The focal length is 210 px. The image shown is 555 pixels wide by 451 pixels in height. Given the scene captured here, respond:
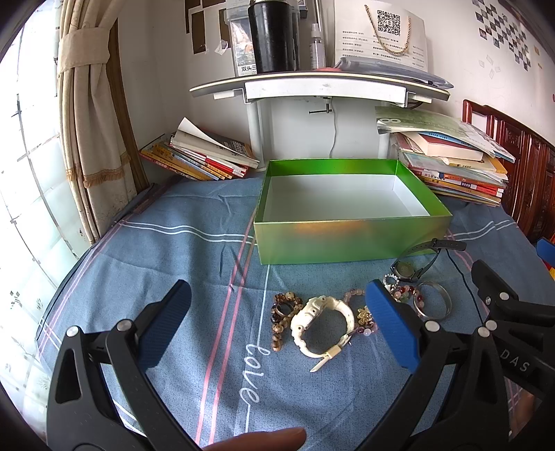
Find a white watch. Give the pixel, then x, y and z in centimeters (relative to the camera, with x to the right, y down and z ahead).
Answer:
(323, 326), at (5.0, 11.6, 20.7)

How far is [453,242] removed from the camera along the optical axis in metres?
0.175

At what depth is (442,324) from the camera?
0.173 meters

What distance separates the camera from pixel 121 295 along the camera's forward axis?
24.9 centimetres

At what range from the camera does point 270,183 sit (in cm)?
40.7

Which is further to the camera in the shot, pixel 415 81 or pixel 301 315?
pixel 415 81

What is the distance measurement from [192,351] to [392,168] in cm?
47.1

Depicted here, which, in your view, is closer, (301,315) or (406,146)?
(301,315)

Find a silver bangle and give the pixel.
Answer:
[434,305]

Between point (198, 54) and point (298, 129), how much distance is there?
384 mm

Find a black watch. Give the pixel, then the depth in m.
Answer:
(413,265), 0.256 m

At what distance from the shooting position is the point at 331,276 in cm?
26.3

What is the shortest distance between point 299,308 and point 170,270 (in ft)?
0.664

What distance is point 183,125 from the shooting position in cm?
41.5

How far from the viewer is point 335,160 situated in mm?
397

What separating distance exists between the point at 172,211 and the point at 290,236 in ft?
0.973

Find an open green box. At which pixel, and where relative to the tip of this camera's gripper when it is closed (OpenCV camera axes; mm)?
(350,239), offset (92, -10, 123)

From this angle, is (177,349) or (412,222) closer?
(177,349)

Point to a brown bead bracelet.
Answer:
(283, 316)

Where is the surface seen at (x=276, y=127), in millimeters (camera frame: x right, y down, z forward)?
(-1, -268, 577)

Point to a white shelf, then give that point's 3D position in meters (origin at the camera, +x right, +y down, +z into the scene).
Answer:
(319,87), at (0.061, -0.191, 0.259)

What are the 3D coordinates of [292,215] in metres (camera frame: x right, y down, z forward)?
(0.027, -0.008, 0.374)

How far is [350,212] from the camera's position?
371 mm
